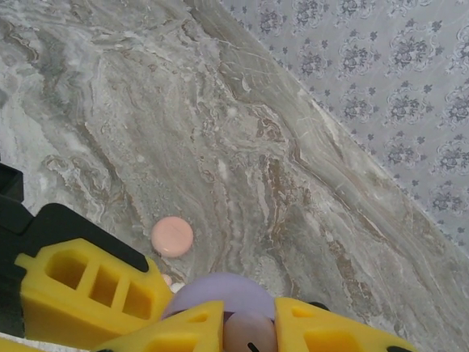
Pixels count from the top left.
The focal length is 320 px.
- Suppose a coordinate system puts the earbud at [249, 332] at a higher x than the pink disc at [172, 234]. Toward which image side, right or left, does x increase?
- right
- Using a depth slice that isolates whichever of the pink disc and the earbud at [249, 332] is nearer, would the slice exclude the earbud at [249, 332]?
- no
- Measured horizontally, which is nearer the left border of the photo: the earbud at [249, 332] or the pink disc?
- the pink disc
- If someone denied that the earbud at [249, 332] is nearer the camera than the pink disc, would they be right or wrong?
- wrong
